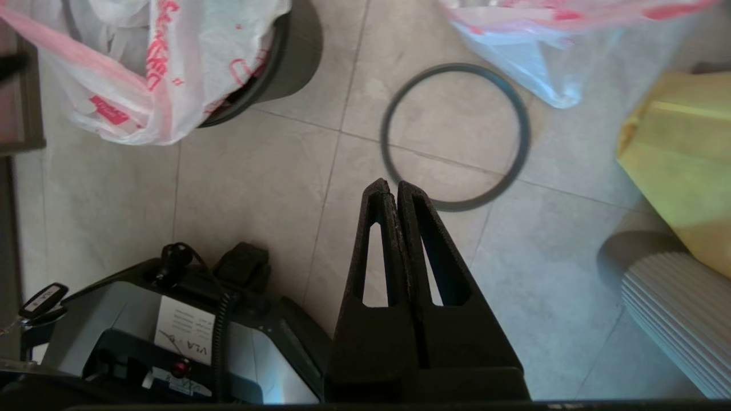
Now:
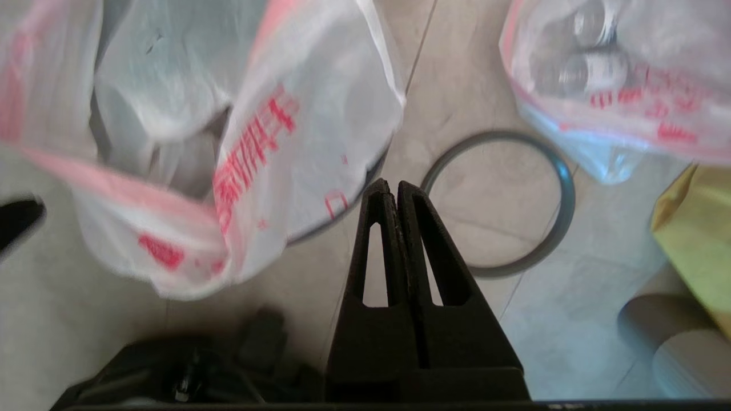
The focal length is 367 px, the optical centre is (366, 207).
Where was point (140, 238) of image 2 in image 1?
[91, 97]
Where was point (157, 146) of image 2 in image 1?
[111, 33]
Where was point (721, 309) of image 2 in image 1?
[683, 225]
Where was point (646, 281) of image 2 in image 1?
[623, 217]
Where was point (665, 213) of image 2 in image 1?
[627, 138]
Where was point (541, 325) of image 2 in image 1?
[516, 265]
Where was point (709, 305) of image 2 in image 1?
[673, 225]
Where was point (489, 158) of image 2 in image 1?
[444, 92]
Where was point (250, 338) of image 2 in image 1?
[230, 259]
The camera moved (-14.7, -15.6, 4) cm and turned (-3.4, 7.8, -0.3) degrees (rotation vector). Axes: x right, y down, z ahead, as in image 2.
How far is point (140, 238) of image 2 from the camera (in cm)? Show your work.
In image 1: (91, 97)
Lens distortion: small
With the camera's turn undone = (91, 97) rotated by (3.4, -7.8, 0.3) degrees = (-3, 55)
Parallax in y = 55 - 238 = -183 px
Pixels from centre = 55 - 207 = -152 px
Depth = (focal length * move down - pixels from centre * move ahead) / parallax = (367 * (-15.6) - (-152) * 4) / (-183) = (-5725.2 - (-608)) / (-183) = -5117.2 / (-183) = 28.0 cm
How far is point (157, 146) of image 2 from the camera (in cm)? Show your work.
In image 1: (111, 33)
Lens distortion: small
With the camera's turn undone = (111, 33) rotated by (3.4, -7.8, 0.3) degrees = (19, -19)
Parallax in y = -19 - 146 = -165 px
Pixels from centre = -19 - 207 = -226 px
Depth = (focal length * move down - pixels from centre * move ahead) / parallax = (367 * (-15.6) - (-226) * 4) / (-165) = (-5725.2 - (-904)) / (-165) = -4821.2 / (-165) = 29.2 cm
